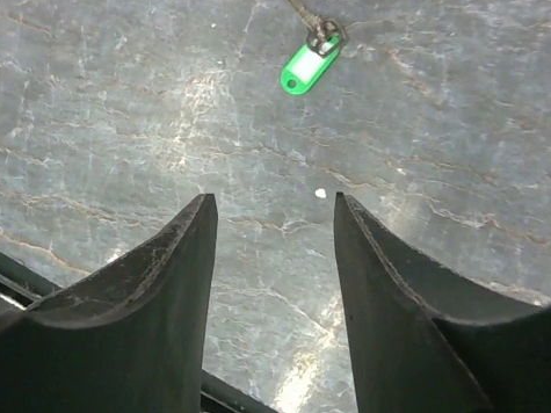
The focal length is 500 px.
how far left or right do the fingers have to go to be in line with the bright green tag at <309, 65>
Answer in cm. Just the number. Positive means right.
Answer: +2.2
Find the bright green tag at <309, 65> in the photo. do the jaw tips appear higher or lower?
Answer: lower
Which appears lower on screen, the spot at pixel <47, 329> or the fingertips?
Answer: the spot at pixel <47, 329>
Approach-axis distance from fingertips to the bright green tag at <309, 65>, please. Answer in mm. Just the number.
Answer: 172
